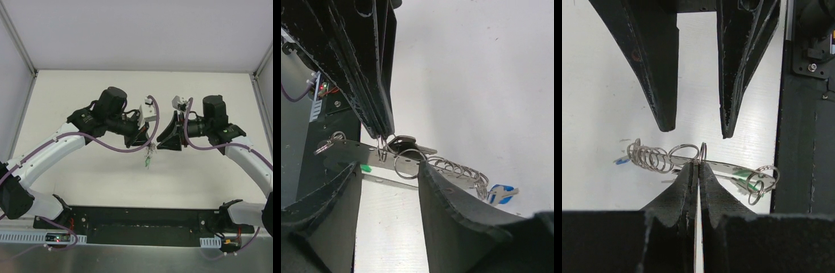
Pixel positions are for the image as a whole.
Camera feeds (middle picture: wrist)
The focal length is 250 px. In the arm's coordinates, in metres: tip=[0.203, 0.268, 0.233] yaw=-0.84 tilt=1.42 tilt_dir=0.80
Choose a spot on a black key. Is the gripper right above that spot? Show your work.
Black key: pixel (403, 142)
Spot straight below the gripper: (458, 227)
Error right in the picture: about 0.004 m
Error up in the picture: about 0.023 m
Picture right, in the arm's axes = (cos(yaw), sin(yaw)) = (cos(-0.84), sin(-0.84)) = (0.667, -0.745)
Picture up, in the arm's axes = (-sin(yaw), cos(yaw)) = (0.745, 0.667)
Move = error right * picture right + error up * picture up = 0.004 * (0.667, -0.745) + 0.023 * (0.745, 0.667) = (0.020, 0.012) m
Target = tip + move = (0.203, 0.268) + (0.020, 0.012) = (0.223, 0.280) m
Distance to move = sqrt(0.020^2 + 0.012^2) = 0.023 m
Lined up (within 0.02 m)? 0.023 >= 0.02, so no
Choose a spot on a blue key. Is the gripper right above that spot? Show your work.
Blue key: pixel (501, 193)
Spot straight below the gripper: (458, 227)
Error right in the picture: about 0.061 m
Error up in the picture: about 0.037 m
Picture right, in the arm's axes = (cos(yaw), sin(yaw)) = (cos(-0.84), sin(-0.84)) = (0.667, -0.745)
Picture up, in the arm's axes = (-sin(yaw), cos(yaw)) = (0.745, 0.667)
Move = error right * picture right + error up * picture up = 0.061 * (0.667, -0.745) + 0.037 * (0.745, 0.667) = (0.068, -0.021) m
Target = tip + move = (0.203, 0.268) + (0.068, -0.021) = (0.271, 0.247) m
Distance to move = sqrt(0.068^2 + (-0.021)^2) = 0.071 m
Lined up (within 0.02 m)? 0.071 >= 0.02, so no
